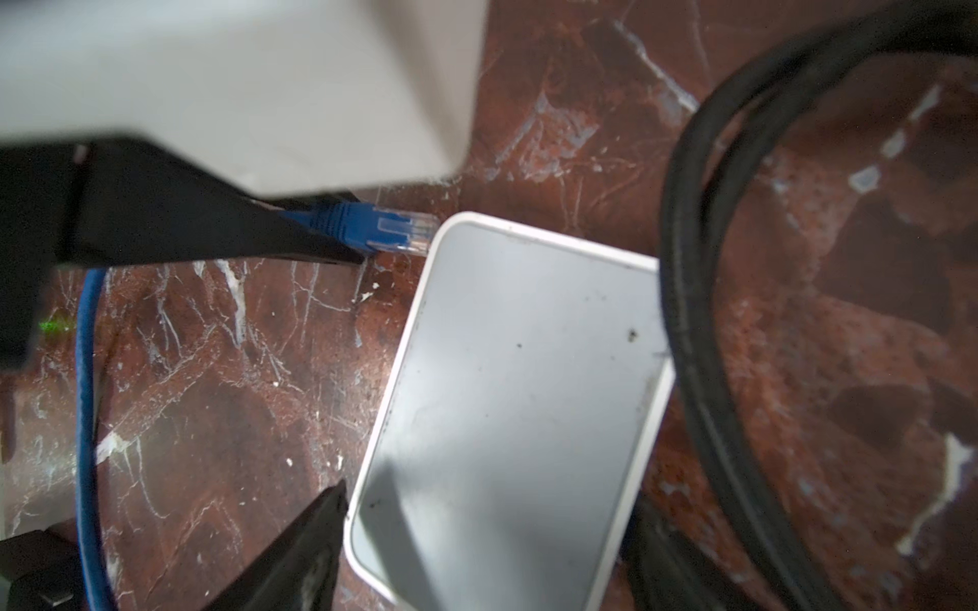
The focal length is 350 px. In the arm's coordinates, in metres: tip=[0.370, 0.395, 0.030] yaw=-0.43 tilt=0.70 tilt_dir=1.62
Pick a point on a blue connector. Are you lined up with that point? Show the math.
Blue connector: at (368, 227)
Where the gripper would land if lowered vertically: (473, 505)
Gap right in the picture ≈ -0.034 m
Gap up in the picture ≈ 0.076 m
Picture right, in the arm's axes = (cos(yaw), sin(yaw)) = (cos(-0.43), sin(-0.43)) = (0.909, -0.417)
Picture up, in the arm's axes = (-sin(yaw), cos(yaw)) = (0.417, 0.909)
Move = gap right × picture right + gap up × picture up = -0.034 × (0.909, -0.417) + 0.076 × (0.417, 0.909) = (0.001, 0.083) m
Goal = tip + move = (0.370, 0.395) + (0.001, 0.083) = (0.371, 0.478) m
Length of the move = √(0.001² + 0.083²) = 0.083 m
Lined up (within 0.02 m)? 0.083 ≥ 0.02, so no
